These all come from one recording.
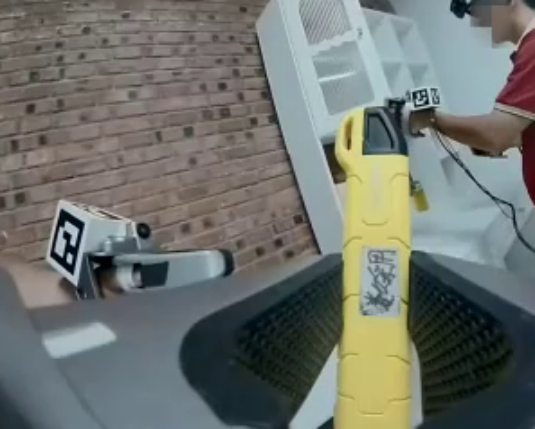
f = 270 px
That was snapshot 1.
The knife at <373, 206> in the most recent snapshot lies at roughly 107 mm from the camera.
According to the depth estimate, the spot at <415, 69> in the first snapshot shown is 1259 mm from the camera.
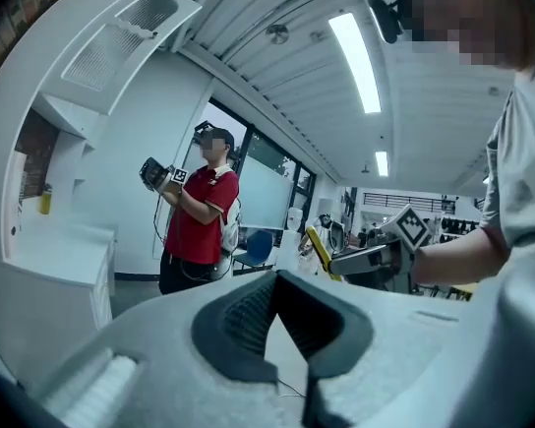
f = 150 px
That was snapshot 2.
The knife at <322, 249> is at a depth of 235 mm.
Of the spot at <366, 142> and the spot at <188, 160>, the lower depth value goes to the spot at <188, 160>.
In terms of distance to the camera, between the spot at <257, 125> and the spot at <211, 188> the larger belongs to the spot at <257, 125>.
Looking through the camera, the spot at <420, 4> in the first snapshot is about 1332 mm away.
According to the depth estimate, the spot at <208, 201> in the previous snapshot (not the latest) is 1138 mm from the camera.
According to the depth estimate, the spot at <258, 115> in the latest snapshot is 2157 mm from the camera.
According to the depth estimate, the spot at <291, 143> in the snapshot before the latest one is 1133 mm from the camera.
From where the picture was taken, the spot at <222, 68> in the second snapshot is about 1424 mm away.
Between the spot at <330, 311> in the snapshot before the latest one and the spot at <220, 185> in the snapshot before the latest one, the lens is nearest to the spot at <330, 311> in the snapshot before the latest one.
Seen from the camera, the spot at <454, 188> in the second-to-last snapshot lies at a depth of 1217 mm.
